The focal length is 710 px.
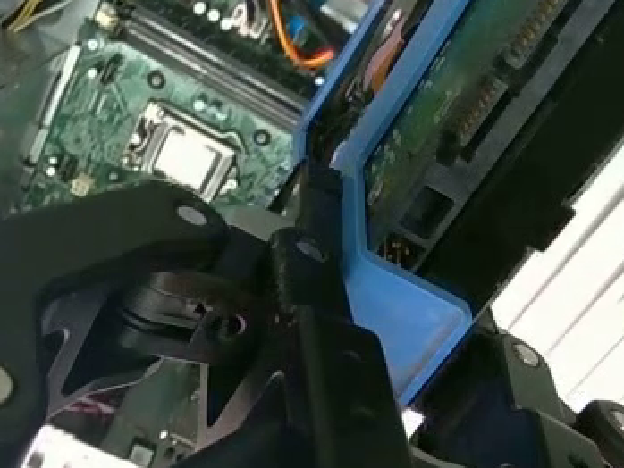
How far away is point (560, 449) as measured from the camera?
0.095 m

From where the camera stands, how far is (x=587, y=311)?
532mm

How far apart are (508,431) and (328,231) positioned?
0.159 feet

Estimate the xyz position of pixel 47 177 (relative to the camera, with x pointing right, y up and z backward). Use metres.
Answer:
(-0.182, 0.038, -0.494)

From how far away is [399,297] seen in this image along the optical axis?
12.1 cm

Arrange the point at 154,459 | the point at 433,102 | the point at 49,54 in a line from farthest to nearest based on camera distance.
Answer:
the point at 49,54
the point at 154,459
the point at 433,102

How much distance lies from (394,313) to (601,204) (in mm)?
417

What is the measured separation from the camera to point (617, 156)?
477 millimetres

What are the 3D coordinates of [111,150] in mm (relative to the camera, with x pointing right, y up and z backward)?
(-134, 55, -483)

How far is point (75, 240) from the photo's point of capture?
9.6cm

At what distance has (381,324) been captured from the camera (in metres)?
0.123

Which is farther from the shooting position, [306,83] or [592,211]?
[592,211]

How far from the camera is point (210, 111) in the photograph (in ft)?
1.521

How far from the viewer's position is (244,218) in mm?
128

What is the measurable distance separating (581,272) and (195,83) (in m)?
0.306

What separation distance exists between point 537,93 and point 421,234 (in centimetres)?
3.3

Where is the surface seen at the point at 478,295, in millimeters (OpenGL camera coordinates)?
(32, -12, -133)

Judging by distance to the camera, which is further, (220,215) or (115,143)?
(115,143)

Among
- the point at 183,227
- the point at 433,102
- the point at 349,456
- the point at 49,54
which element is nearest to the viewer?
the point at 349,456

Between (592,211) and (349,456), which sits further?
(592,211)

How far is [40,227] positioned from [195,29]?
0.365 m

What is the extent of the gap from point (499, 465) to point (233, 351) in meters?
0.044

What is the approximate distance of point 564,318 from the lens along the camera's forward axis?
537 mm
